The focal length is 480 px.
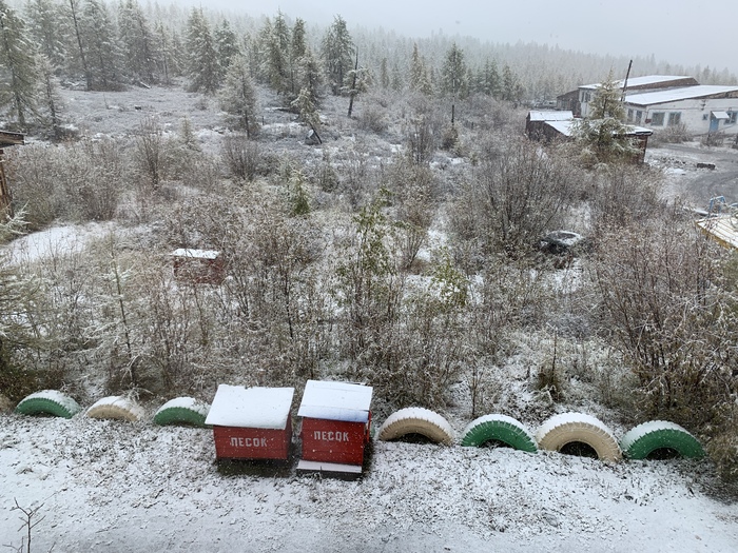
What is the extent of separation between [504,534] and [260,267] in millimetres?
6185

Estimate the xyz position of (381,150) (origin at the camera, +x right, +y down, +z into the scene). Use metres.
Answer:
(0.78, -8.14, 30.98)

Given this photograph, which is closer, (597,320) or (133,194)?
(597,320)

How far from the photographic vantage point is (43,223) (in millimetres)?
16234

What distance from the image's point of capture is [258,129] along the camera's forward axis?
108 feet

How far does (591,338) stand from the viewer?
941 cm

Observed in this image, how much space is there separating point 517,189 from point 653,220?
368 centimetres

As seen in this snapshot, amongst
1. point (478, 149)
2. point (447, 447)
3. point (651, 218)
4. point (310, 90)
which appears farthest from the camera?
point (310, 90)

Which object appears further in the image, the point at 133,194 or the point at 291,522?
the point at 133,194

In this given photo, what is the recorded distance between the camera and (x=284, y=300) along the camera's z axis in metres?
9.36

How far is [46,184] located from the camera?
17016 mm

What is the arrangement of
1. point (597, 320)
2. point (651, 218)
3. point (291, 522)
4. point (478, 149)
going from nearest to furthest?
point (291, 522) → point (597, 320) → point (651, 218) → point (478, 149)

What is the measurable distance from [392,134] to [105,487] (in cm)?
3448

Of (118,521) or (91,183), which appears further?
(91,183)

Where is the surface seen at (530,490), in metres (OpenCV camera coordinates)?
(2.14, 2.83, 6.37)

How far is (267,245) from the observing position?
30.4 ft

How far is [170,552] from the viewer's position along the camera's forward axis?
5594 mm

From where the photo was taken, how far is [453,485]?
648cm

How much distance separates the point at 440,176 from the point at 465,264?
438 inches

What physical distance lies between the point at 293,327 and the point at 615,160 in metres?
18.6

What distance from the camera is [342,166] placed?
22203mm

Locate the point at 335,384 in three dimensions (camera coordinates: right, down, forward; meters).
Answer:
(-0.49, 1.60, 7.10)

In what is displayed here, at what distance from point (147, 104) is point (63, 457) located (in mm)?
41328
